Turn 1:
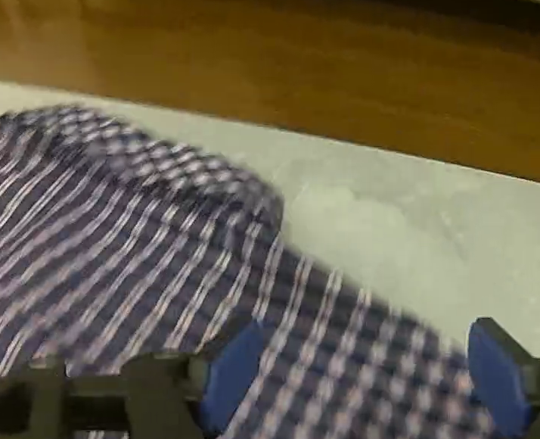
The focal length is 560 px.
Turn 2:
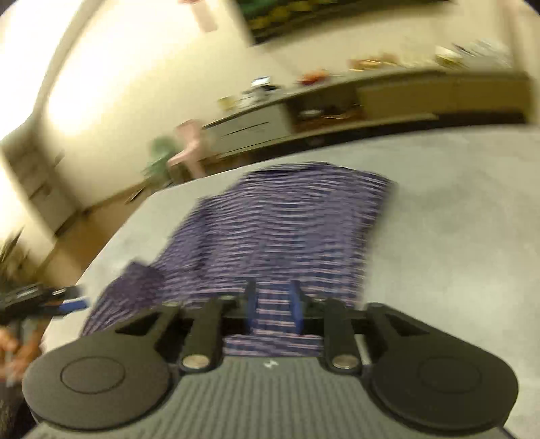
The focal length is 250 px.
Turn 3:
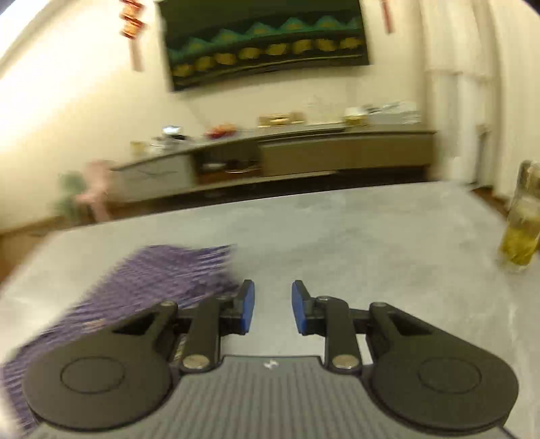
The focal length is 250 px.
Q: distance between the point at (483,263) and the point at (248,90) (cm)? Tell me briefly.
Somewhere around 174 cm.
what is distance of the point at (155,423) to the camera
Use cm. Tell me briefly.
Around 4 cm.
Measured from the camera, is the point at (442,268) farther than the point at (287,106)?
no
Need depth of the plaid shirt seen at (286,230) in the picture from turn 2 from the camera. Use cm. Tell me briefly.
Somewhere near 36 cm.
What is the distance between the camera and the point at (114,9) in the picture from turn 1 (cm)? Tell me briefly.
Looks like 156 cm.
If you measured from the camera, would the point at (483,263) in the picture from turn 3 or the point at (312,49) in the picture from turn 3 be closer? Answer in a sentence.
The point at (483,263) in the picture from turn 3 is nearer.
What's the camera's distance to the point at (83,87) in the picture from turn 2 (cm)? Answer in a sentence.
Its depth is about 217 cm.
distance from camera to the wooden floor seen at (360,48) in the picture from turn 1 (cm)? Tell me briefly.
Looks like 129 cm.
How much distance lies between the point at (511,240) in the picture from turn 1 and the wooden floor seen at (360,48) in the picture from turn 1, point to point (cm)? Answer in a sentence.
They're about 113 cm apart.
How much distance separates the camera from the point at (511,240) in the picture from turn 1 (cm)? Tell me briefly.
About 25 cm.
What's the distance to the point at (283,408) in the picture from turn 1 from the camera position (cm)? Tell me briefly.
Looks like 20 cm.
